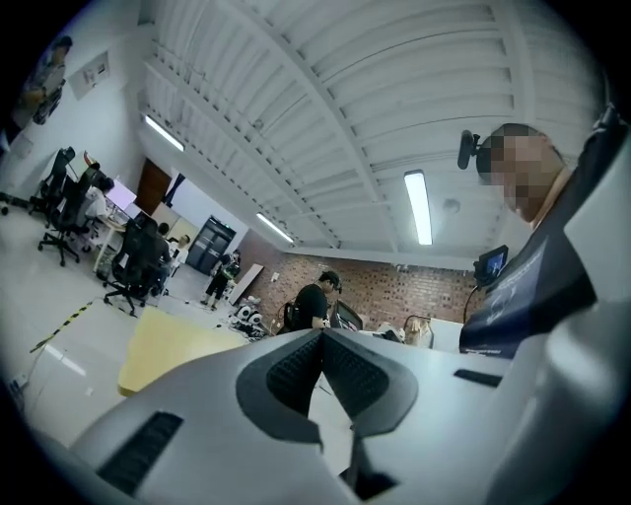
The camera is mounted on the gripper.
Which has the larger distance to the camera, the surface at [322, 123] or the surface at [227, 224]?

Probably the surface at [227, 224].

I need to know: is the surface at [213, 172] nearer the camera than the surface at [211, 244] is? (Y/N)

Y

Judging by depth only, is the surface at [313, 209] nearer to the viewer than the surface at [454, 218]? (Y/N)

N

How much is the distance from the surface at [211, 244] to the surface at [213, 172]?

Looks like 5.10 m.

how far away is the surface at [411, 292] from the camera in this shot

The depth is 2.02 m.

